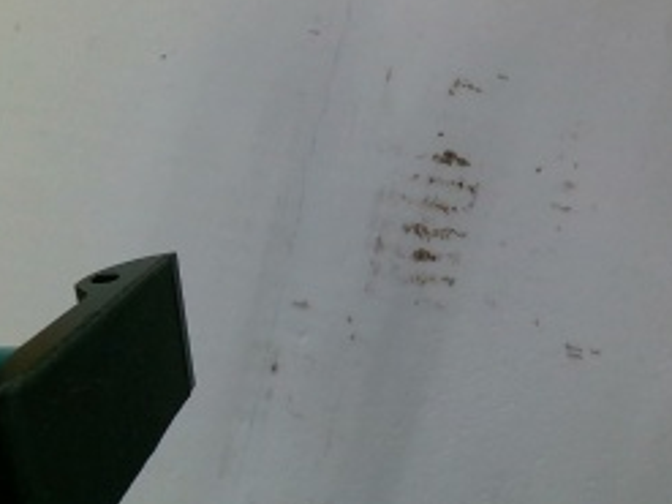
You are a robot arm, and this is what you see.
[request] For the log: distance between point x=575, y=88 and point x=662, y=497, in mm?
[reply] 190
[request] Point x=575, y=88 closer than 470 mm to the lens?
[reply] Yes.
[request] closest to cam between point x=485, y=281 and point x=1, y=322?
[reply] point x=485, y=281
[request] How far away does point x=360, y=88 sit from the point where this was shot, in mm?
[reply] 273
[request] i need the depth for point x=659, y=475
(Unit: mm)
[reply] 248
